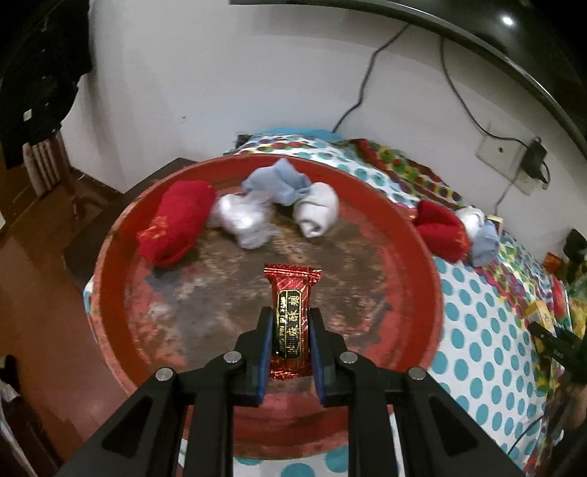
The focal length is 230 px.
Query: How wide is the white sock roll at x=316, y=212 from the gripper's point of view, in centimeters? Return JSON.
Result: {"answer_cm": 4.3}
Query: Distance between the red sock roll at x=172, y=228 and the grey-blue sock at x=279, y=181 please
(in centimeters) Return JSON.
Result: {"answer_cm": 11.1}
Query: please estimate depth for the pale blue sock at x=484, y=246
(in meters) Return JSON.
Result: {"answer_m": 0.231}
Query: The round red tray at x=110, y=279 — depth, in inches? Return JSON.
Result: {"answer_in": 5.9}
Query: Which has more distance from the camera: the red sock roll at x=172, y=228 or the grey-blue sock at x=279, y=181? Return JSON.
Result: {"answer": "grey-blue sock"}
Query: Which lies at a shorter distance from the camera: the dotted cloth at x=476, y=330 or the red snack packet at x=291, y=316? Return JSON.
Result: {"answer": "red snack packet"}
